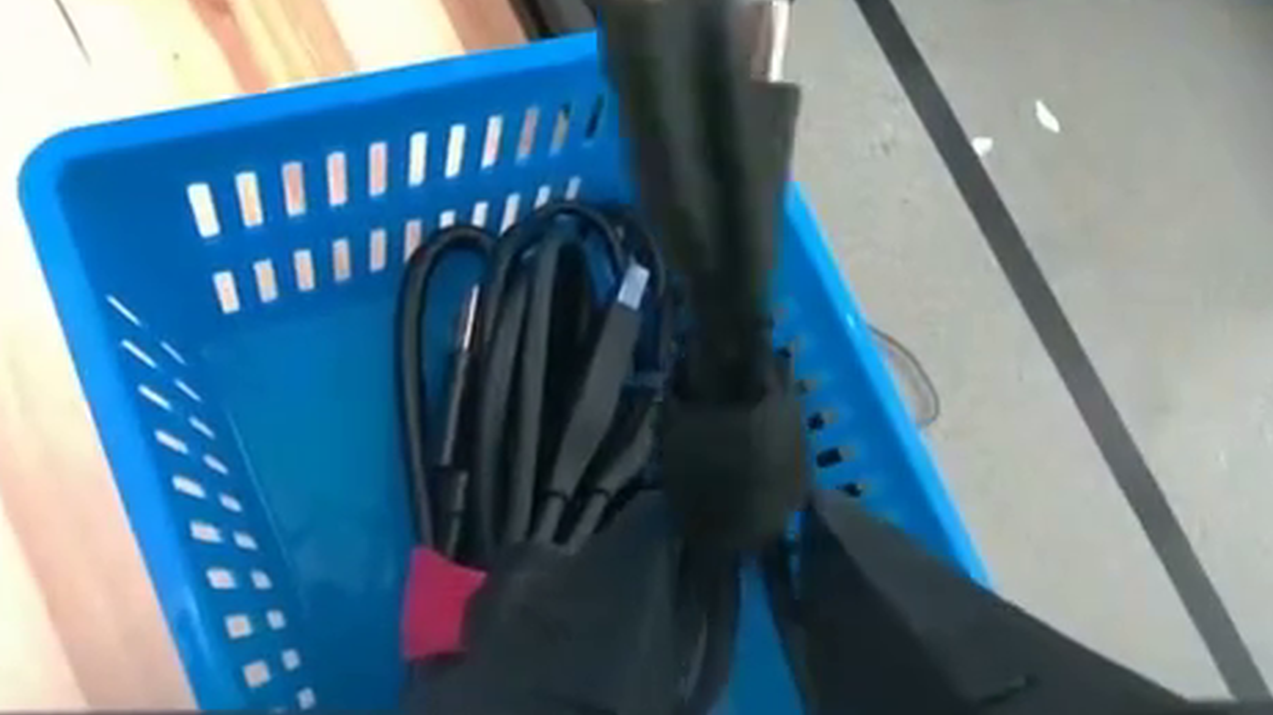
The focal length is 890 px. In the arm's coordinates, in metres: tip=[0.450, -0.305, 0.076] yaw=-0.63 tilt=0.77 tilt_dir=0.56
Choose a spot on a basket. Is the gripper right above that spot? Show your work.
Basket: at (196, 232)
Spot straight below the gripper: (742, 523)
Gap right in the image ≈ -0.073 m
Gap up in the image ≈ 0.048 m
Image right, in the arm's axes = (cos(yaw), sin(yaw)) = (cos(-0.63), sin(-0.63)) = (0.808, -0.589)
Image up, in the arm's axes = (-sin(yaw), cos(yaw)) = (0.589, 0.808)
Move = gap right × image right + gap up × image up = -0.073 × (0.808, -0.589) + 0.048 × (0.589, 0.808) = (-0.031, 0.082) m
Goal = tip + move = (0.450, -0.305) + (-0.031, 0.082) = (0.419, -0.223) m
Distance to move = √((-0.031)² + 0.082²) = 0.088 m
Lined up (within 0.02 m)? 0.088 ≥ 0.02, so no
